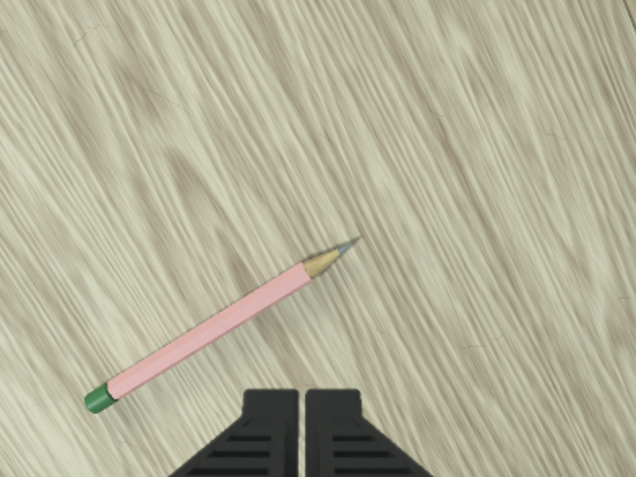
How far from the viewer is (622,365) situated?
0.270 m

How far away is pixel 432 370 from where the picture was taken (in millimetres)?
275

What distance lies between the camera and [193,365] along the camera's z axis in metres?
0.281

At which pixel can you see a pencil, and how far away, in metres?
(210, 331), 0.269 metres

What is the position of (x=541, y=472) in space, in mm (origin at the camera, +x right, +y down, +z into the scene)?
(79, 82, 284)

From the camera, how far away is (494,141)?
251 mm

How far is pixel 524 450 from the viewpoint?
28.2 cm

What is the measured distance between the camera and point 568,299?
26.4 centimetres

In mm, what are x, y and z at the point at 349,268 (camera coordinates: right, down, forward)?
(11, 10, 266)

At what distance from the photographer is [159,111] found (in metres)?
0.256

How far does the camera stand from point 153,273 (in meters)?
0.272
